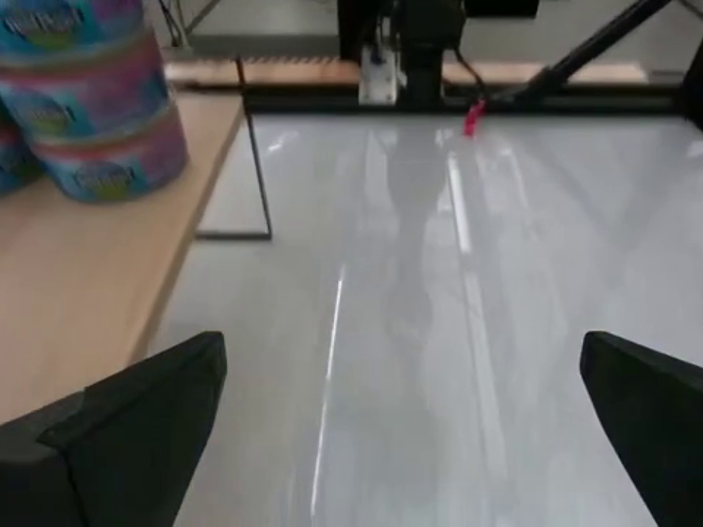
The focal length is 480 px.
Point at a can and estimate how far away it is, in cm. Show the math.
Pixel: (110, 169)
Opposite edges: (106, 137), (123, 198)
Apparent size = √((123 - 106)² + (198 - 137)²) = 63 px
Real size ≈ 3.5 cm
Depth = focal length · real size / apparent size = 480 · 3.5 / 63 = 26.7 cm
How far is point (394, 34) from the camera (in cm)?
57.0
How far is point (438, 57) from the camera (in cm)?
59.9
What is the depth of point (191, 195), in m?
0.275
